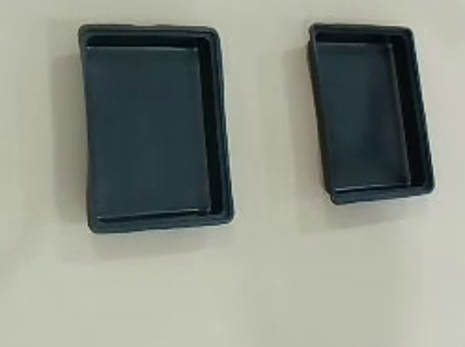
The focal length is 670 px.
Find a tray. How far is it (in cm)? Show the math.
Location: (154, 77)
Endpoints: (151, 27), (161, 228)
Apparent span = sqrt((161 - 151)**2 + (228 - 27)**2) = 201 px
Actual span ~ 18.9 cm
Distance = focal length * actual span / apparent span = 670 * 18.9 / 201 = 63.0 cm
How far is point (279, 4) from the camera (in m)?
0.70
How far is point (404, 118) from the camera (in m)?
0.73
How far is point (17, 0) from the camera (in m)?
0.61
